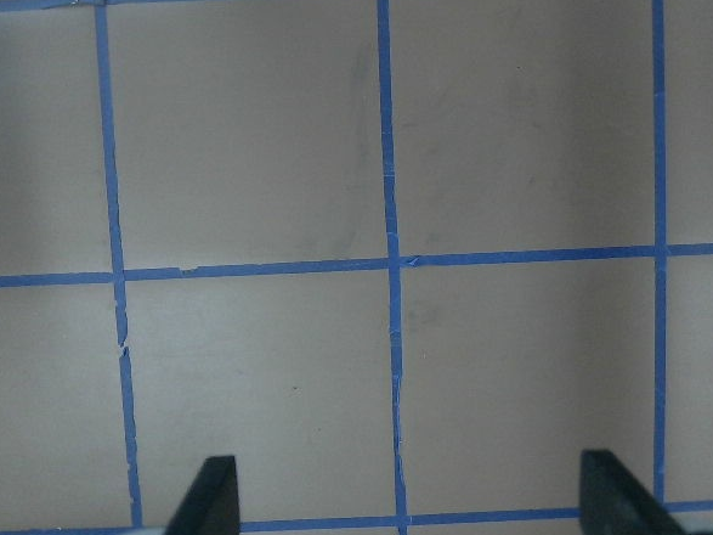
Prompt: Work out how far the spot at pixel (641, 386) is from the camera's viewpoint.
a) 20.0 in
b) 9.9 in
Response: a) 20.0 in

Prompt: Calculate the distance from the spot at pixel (39, 302) to the spot at pixel (663, 130).
a) 44.2 in
b) 22.4 in
c) 31.5 in
Response: b) 22.4 in

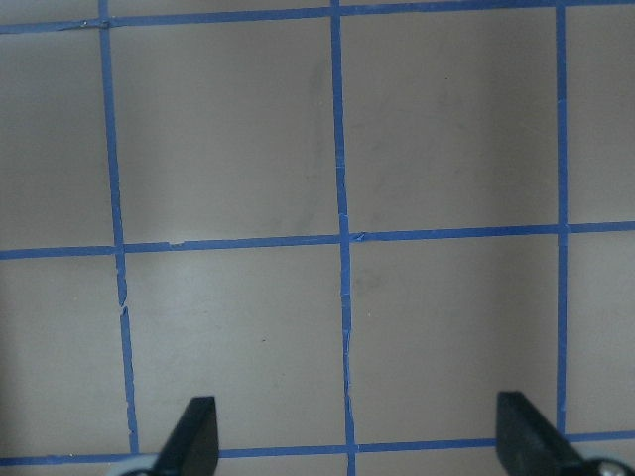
Prompt: Work out how far the spot at pixel (387, 339) is from the camera's viewpoint.
a) 6.4 in
b) 11.3 in
c) 20.1 in
Response: c) 20.1 in

Prompt: Calculate the distance from the spot at pixel (92, 424) to the spot at pixel (387, 339).
a) 13.6 in
b) 23.7 in
c) 7.8 in
d) 4.4 in
Response: a) 13.6 in

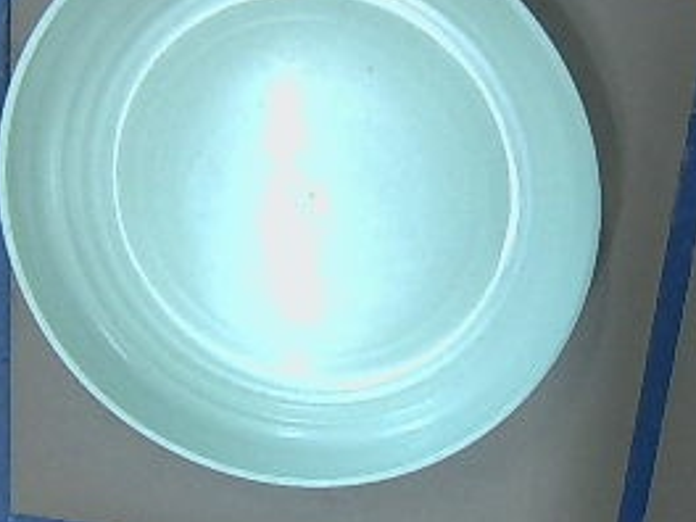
Prompt: Work out how far the spot at pixel (512, 388) is from the camera's viewpoint.
a) 31.0 in
b) 16.4 in
Response: b) 16.4 in

Prompt: Calculate the distance from the spot at pixel (191, 520) to the spot at pixel (489, 507).
a) 18.2 in
b) 4.5 in
c) 9.0 in
Response: b) 4.5 in

